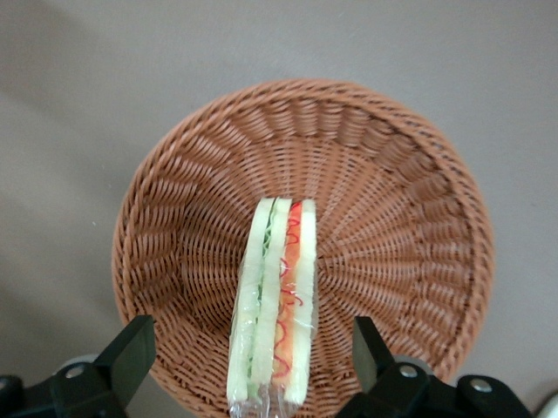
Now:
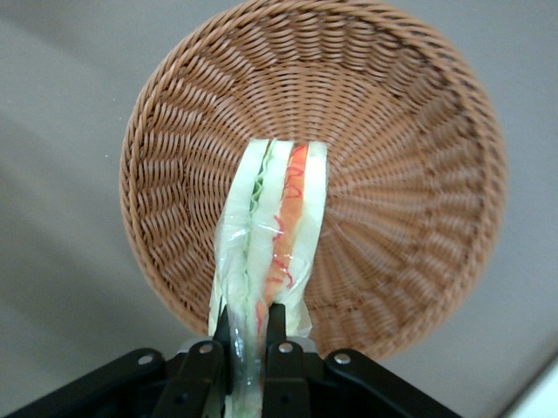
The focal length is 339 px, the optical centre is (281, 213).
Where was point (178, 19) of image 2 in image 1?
[173, 91]
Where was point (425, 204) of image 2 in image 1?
[415, 271]
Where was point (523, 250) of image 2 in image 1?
[505, 311]
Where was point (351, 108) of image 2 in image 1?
[345, 182]
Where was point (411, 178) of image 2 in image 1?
[403, 247]
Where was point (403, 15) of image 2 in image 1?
[397, 106]
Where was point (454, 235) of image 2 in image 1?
[444, 304]
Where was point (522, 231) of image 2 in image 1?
[504, 293]
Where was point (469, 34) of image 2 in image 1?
[451, 114]
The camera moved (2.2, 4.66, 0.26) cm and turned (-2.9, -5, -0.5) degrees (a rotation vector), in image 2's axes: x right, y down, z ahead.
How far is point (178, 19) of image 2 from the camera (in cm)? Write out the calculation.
In image 1: (173, 91)
Lens distortion: small
With the camera's turn undone = (173, 91) rotated by (2.9, 5, 0.5) degrees = (204, 74)
Parallax in y = 74 - 19 = 55 px
Pixels from centre = 74 - 213 = -139 px
Depth = (focal length * move down - pixels from centre * move ahead) / parallax = (339 * 4.66 - (-139) * 0.26) / 55 = (1579.74 - (-36.14)) / 55 = 1615.88 / 55 = 29.4 cm
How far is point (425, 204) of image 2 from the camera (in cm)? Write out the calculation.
In image 1: (415, 271)
Lens distortion: small
With the camera's turn undone = (415, 271) rotated by (2.9, 5, 0.5) degrees = (449, 257)
Parallax in y = 257 - 204 = 53 px
Pixels from centre = 257 - 213 = 44 px
Depth = (focal length * move down - pixels from centre * move ahead) / parallax = (339 * 4.66 - 44 * 0.26) / 53 = (1579.74 - 11.44) / 53 = 1568.3 / 53 = 29.6 cm
